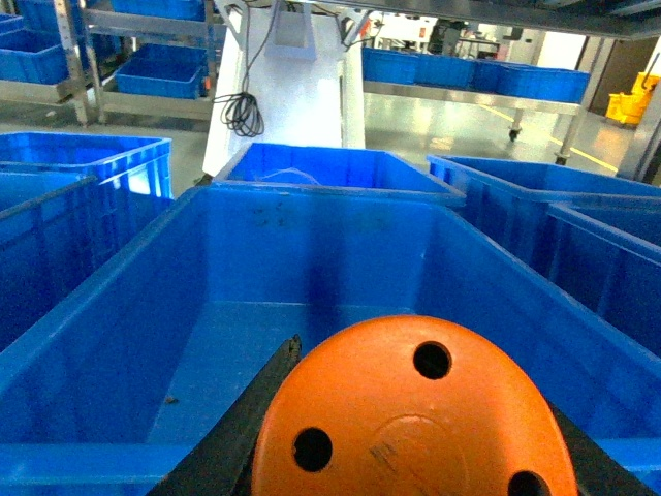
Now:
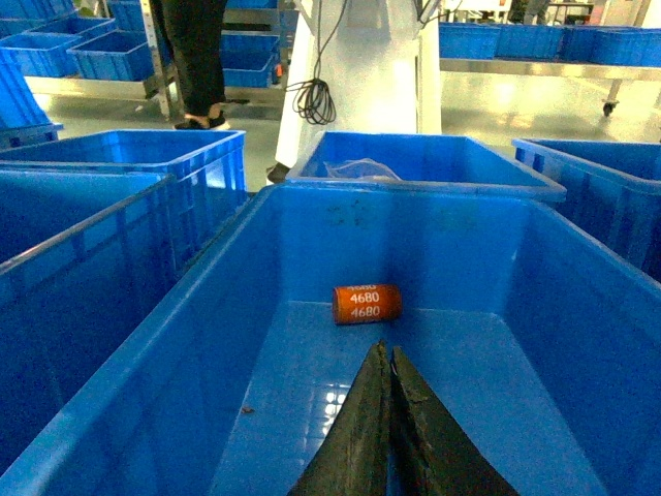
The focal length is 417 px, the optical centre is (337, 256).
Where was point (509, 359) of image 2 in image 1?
hidden
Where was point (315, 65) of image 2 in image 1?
[243, 79]
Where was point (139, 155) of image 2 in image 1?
[53, 158]
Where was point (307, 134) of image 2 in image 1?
[235, 146]
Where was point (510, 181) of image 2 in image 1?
[420, 188]
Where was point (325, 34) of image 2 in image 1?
[254, 50]
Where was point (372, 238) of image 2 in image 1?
[295, 238]
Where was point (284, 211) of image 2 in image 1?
[209, 212]
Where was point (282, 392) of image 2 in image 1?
[206, 383]
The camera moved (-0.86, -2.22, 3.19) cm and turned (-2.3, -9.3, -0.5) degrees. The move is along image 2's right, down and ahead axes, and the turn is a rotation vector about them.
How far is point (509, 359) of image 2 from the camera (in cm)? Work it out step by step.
Same point in image 1: hidden, so can't triangulate
Depth by eye ≈ 45.9 cm
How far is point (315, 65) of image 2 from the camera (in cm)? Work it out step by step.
Same point in image 1: (243, 79)
Lens distortion: small
Without the rotation = (243, 79) rotated by (2.3, 9.3, 0.5) degrees = (313, 63)
Shift in x = 313 − 315 = -2 px, too small to triangulate
Depth by eye ≈ 119.4 cm
